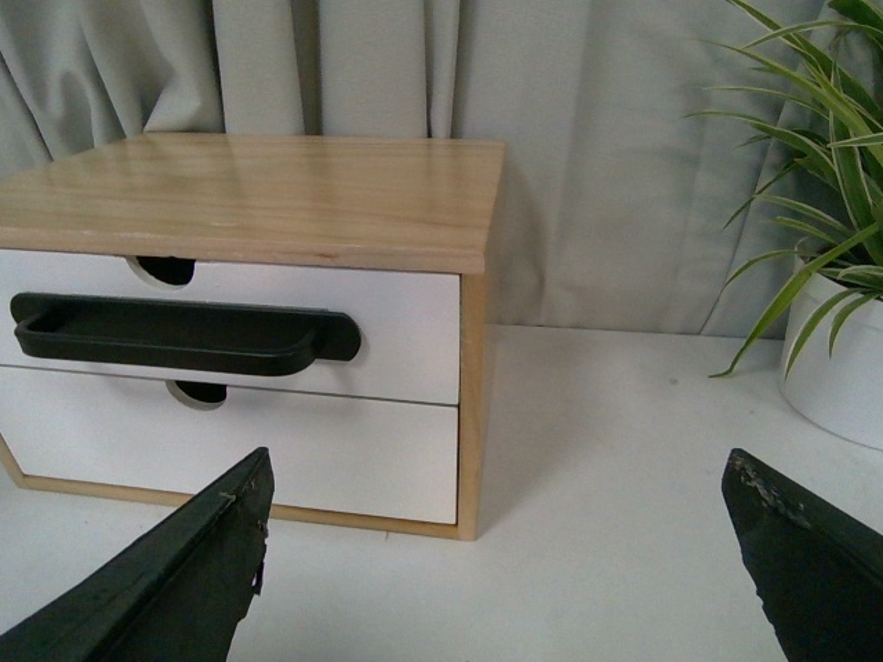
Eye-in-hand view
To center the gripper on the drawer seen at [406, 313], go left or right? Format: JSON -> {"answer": "left"}
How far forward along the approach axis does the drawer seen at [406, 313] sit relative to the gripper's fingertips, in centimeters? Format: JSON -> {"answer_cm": 17.0}
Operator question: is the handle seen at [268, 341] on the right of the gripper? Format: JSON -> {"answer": false}
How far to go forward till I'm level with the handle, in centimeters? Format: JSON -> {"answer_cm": 16.1}
